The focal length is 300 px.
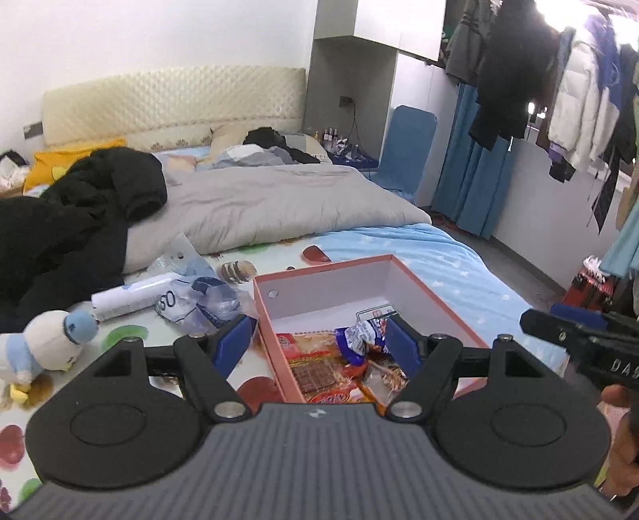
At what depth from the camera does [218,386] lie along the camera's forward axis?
0.224ft

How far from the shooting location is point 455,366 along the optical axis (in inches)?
3.20

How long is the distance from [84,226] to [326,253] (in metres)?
0.644

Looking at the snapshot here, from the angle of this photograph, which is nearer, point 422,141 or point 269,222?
point 269,222

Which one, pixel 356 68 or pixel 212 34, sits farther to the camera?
pixel 356 68

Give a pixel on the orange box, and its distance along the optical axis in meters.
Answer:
(435, 297), 0.513 meters

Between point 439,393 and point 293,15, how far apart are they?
222.3cm

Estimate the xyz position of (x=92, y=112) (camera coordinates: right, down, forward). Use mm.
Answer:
(-1355, -830, 1247)

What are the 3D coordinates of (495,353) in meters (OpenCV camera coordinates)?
(0.058, 0.033, 0.081)

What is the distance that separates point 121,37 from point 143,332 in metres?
1.810

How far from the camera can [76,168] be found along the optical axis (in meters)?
0.646

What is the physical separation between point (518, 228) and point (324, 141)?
1630 mm

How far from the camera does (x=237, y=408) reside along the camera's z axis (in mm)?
60

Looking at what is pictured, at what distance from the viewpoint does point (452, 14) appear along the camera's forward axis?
1.463 m

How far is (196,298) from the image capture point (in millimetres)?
491

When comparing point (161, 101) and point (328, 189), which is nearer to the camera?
point (328, 189)

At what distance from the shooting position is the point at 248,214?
81.8 cm

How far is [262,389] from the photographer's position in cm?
44.9
